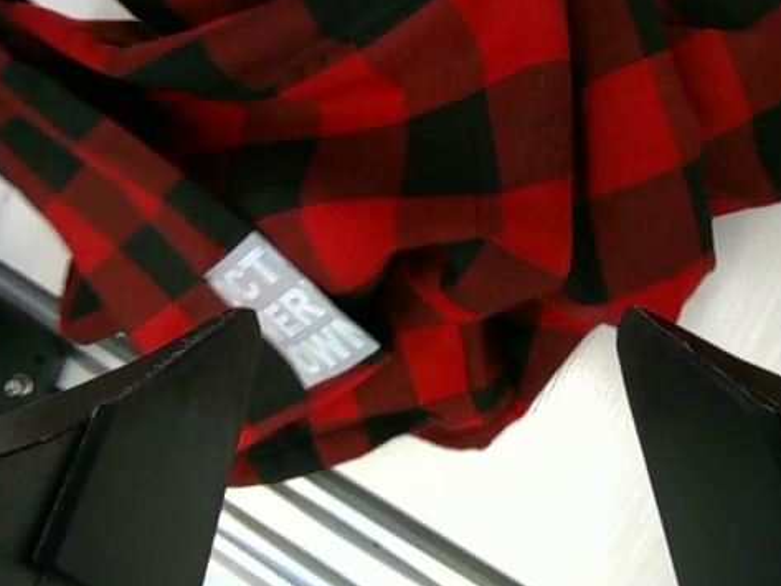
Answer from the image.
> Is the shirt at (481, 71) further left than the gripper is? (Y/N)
N.
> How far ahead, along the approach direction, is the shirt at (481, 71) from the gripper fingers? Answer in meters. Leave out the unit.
0.118
